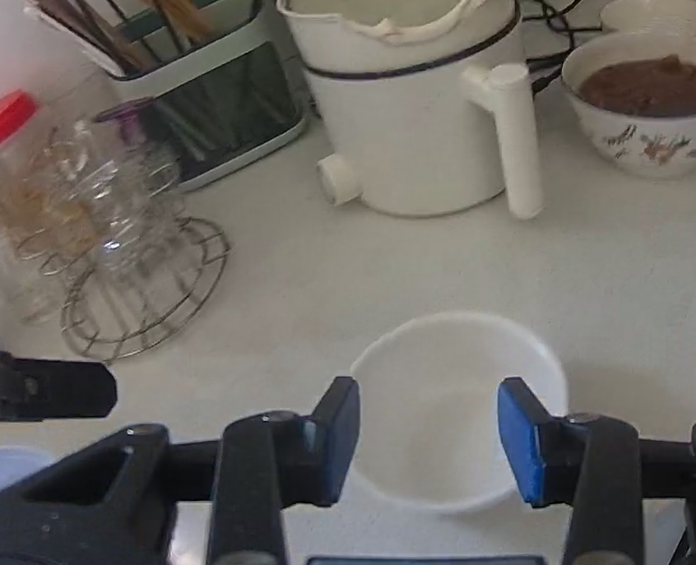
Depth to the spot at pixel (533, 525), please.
Roughly 28.2 centimeters
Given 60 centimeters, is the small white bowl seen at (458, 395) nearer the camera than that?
Yes
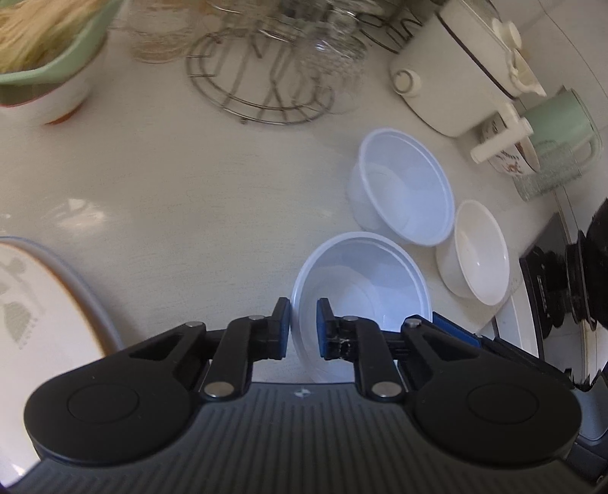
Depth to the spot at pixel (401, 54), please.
Roughly 34.4 centimeters
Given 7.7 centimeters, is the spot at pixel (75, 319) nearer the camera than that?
No
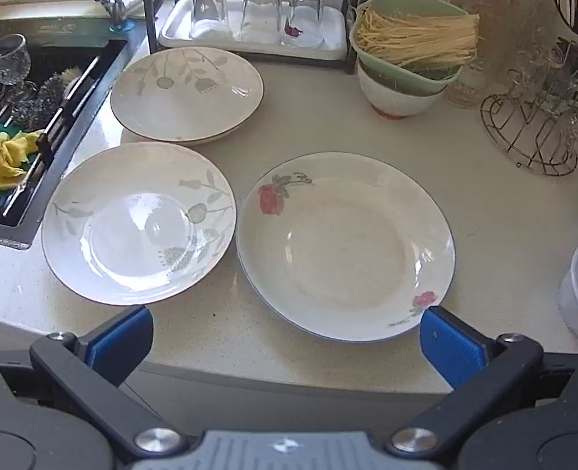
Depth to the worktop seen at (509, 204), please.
Roughly 47.9 centimeters
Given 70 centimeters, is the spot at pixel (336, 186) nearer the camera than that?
Yes
